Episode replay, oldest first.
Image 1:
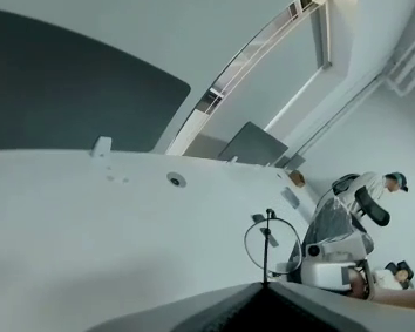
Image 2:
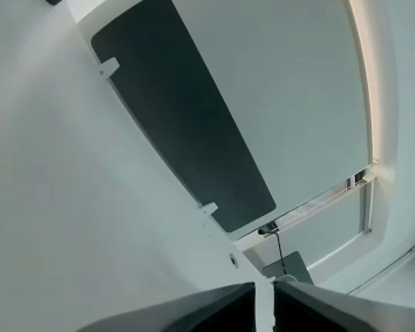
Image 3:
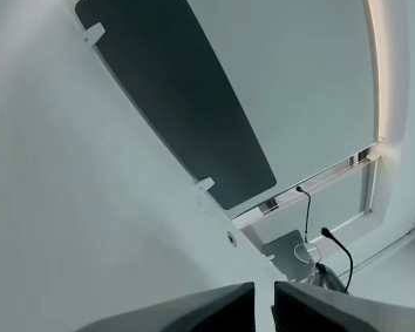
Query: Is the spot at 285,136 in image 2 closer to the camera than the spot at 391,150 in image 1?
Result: Yes.
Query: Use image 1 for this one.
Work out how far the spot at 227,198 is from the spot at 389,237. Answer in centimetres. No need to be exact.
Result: 274
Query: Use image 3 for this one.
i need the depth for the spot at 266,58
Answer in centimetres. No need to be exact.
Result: 59
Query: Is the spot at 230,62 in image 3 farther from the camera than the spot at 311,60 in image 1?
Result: No.
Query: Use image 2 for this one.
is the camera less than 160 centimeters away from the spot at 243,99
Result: Yes.
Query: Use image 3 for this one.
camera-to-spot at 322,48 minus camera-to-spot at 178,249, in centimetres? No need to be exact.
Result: 20
